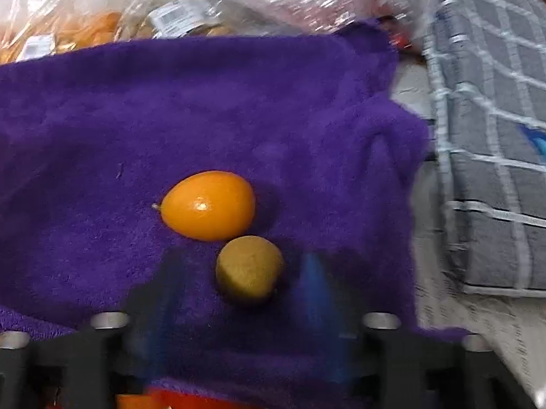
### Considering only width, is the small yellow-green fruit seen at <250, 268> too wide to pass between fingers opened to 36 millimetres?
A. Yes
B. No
B

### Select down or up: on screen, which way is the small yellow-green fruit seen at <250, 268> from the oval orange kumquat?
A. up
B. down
B

